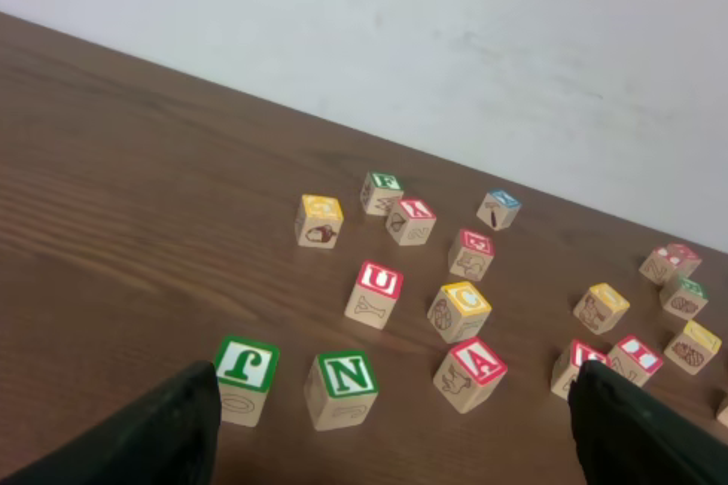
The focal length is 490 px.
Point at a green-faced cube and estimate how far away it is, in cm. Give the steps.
Pixel: (247, 357)
Edge pixels: (230, 422), (251, 341)
Span in the image = sqrt((251 - 230)^2 + (422 - 341)^2) = 84 px
Real span: about 4.0 cm
Depth = focal length * real span / span in the image = 490 * 4.0 / 84 = 23.3 cm
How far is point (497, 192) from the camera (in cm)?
51.8
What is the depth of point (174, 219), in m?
0.360
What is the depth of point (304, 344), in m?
0.304
